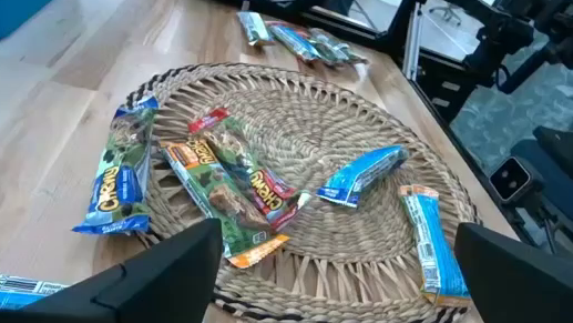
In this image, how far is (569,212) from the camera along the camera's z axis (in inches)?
53.51

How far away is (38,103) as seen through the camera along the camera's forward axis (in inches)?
11.86

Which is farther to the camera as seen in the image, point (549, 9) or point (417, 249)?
point (549, 9)

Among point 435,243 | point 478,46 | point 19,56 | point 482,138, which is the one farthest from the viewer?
point 482,138

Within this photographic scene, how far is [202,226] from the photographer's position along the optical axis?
0.099 metres

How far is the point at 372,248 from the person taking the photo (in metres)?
0.281

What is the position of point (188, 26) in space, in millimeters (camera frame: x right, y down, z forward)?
(-135, -189, 521)

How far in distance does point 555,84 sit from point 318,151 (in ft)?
6.688

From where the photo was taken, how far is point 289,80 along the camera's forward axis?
46.8 cm

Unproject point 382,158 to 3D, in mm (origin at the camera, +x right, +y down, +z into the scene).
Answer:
(95, -3, 346)

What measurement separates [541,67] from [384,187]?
0.578 meters

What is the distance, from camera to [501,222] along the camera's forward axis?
0.376m

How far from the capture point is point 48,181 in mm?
244

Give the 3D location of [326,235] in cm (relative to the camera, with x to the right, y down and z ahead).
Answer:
(3.1, 5.8, 27.5)

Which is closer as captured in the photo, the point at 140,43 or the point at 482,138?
the point at 140,43

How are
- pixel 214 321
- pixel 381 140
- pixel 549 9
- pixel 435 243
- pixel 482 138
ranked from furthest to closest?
pixel 482 138
pixel 549 9
pixel 381 140
pixel 435 243
pixel 214 321

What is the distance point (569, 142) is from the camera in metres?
1.584

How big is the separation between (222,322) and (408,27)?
2.248 ft

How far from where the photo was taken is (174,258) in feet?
0.259

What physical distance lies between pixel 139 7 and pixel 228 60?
0.156 metres

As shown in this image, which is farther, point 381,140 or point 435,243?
point 381,140

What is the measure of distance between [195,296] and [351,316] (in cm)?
16.6

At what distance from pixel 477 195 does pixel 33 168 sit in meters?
0.420
